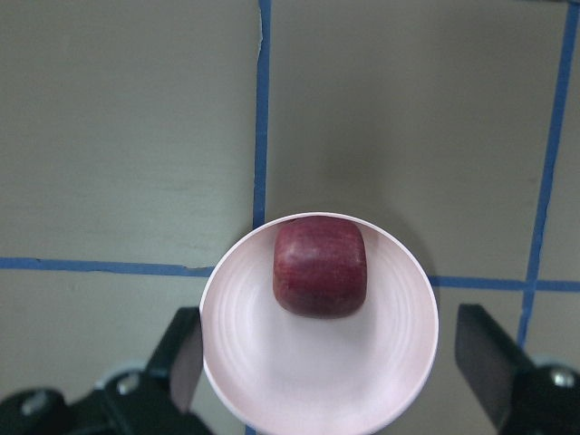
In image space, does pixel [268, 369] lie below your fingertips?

Yes.

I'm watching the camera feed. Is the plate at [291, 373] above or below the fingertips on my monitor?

Below.

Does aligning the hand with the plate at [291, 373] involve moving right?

No.

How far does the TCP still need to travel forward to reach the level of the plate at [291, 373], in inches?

7.6 inches.

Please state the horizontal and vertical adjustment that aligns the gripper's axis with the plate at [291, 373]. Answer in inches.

Left 0.8 inches, down 5.7 inches.

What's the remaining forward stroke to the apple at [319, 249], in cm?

13.2 centimetres.

